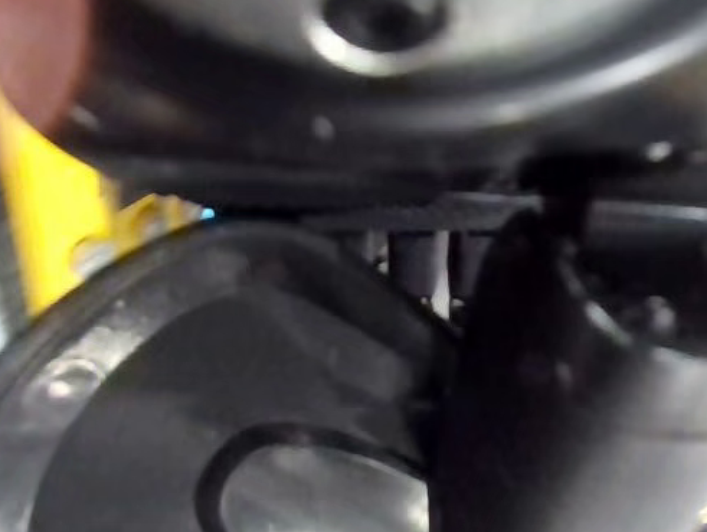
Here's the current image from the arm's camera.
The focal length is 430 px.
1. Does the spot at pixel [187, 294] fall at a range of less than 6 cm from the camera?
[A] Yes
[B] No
[B] No
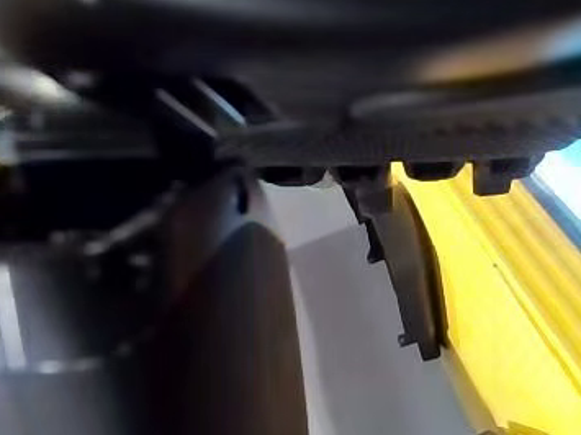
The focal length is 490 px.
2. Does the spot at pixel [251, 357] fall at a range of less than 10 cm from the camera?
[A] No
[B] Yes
[B] Yes
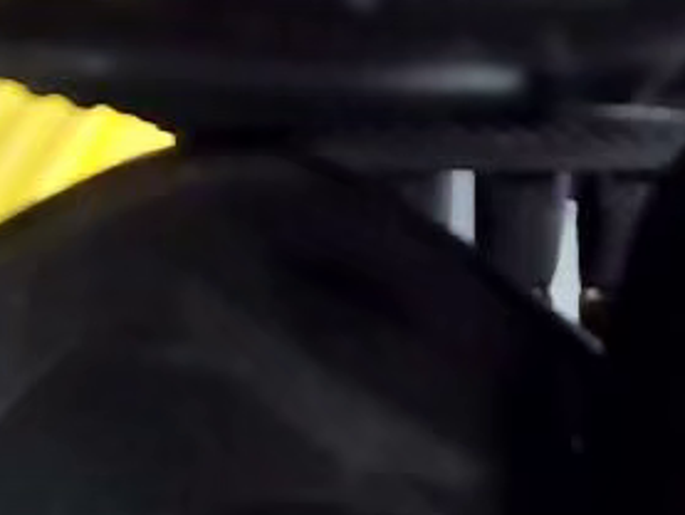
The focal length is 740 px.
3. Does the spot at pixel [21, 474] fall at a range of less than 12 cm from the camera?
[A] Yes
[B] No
[A] Yes
